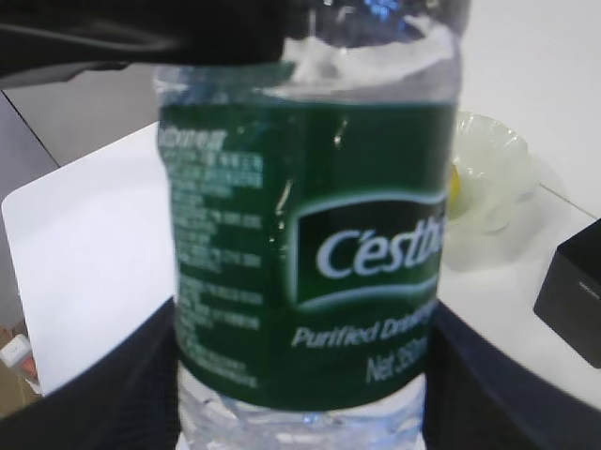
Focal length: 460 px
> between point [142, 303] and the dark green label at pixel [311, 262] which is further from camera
point [142, 303]
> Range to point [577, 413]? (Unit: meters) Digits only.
0.07
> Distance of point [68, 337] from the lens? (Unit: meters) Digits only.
0.53
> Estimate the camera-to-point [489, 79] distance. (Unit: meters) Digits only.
0.73
